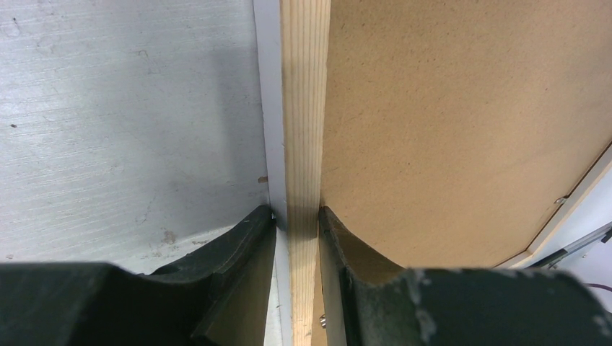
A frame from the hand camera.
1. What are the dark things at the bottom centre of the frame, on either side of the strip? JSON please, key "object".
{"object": "gripper fingers"}
2. Is the point at (x=486, y=24) out past 2 inches from the camera? (Y/N)
Y
3. What's the straight distance from the board seen at (x=447, y=108) over to the point at (x=259, y=230)?
Roughly 4.4 inches
4. need distance the point at (x=80, y=139) to the point at (x=486, y=24)
Roughly 6.3 inches
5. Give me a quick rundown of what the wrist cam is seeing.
Two black gripper fingers are closed around or over a pale wooden strip that runs top to bottom through the view. A plain brown board lies to the right of the strip, and a scuffed whitish surface is on the left. A bit of dark cable or rod shows near the lower right edge.
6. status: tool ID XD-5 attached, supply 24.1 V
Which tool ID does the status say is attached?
The attached tool ID is XD-5.
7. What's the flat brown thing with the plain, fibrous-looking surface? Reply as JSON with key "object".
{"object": "brown backing board"}
8. If I'm looking through this camera, how far away is the board seen at (x=447, y=108)?
Roughly 6.1 inches
